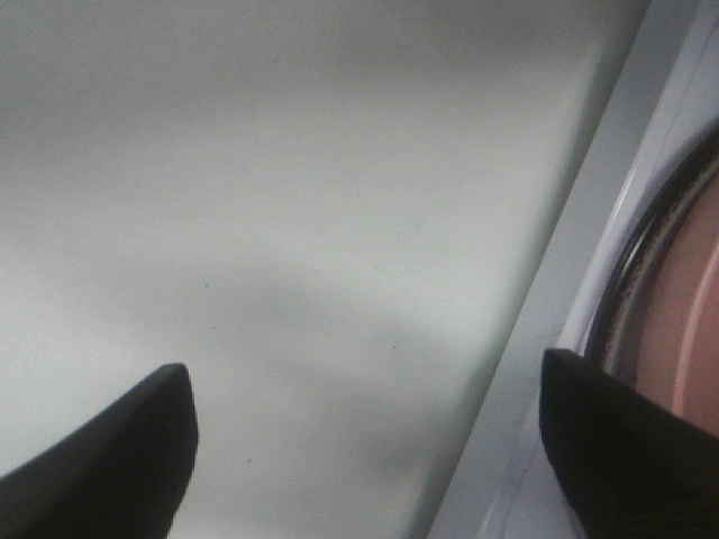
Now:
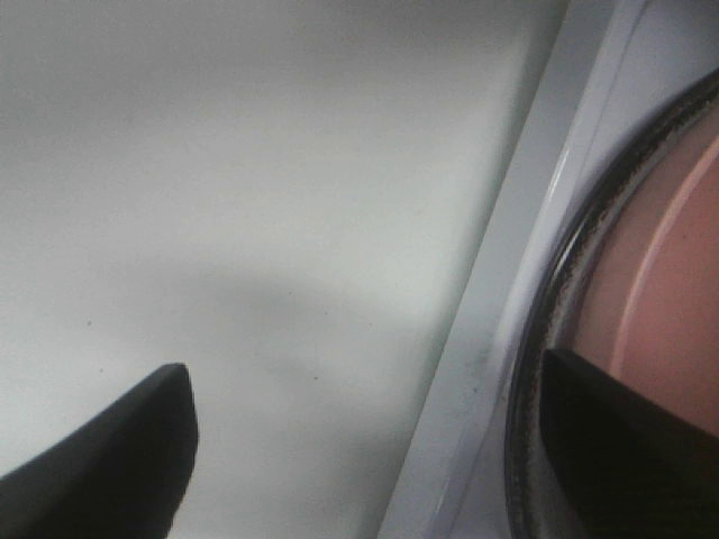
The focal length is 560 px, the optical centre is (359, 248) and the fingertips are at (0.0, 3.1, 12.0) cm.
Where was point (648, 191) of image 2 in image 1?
out of view
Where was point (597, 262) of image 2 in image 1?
[661, 263]
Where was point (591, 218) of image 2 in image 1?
[662, 212]
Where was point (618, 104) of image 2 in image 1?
[691, 108]
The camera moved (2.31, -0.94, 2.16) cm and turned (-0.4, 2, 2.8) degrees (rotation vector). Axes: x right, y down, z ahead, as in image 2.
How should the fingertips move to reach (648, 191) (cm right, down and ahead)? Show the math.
In image 1: out of view, so can't triangulate
Depth ≈ 14.6 cm
Right of the camera = (x − centre x) × depth ÷ focal length = (648 − 359) × 14.6 ÷ 560 = 7.5 cm
Down from the camera = (y − centre y) × depth ÷ focal length = (191 − 248) × 14.6 ÷ 560 = -1.5 cm
Offset = (right, down, depth) − fingertips = (7.5, -1.5, 14.6) − (0.0, 3.1, 12.0) = (7.5, -4.6, 2.6) cm
Would the fingertips close on that exact spot? no
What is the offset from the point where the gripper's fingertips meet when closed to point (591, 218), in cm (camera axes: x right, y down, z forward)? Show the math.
In image 1: (662, 212)
Lens distortion: small
Corrected for the turn = (662, 212) rotated by (0.4, -2, -2.8) degrees = (635, 195)
Disparity in x = 635 − 591 = 44 px
Pixels from centre = 635 − 359 = 276 px
Depth = (focal length × move right − pixels from centre × move ahead) ÷ disparity = (560 × 2.31 − 276 × 2.16) ÷ 44 = (1293.6 − 596.16) ÷ 44 = 697.44 ÷ 44 = 15.9 cm
Right of the camera = (x − centre x) × depth ÷ focal length = (591 − 359) × 15.9 ÷ 560 = 6.6 cm
Down from the camera = (y − centre y) × depth ÷ focal length = (218 − 248) × 15.9 ÷ 560 = -0.9 cm
Offset = (right, down, depth) − fingertips = (6.6, -0.9, 15.9) − (0.0, 3.1, 12.0) = (6.6, -4.0, 3.9) cm
Would the fingertips close on that exact spot? no
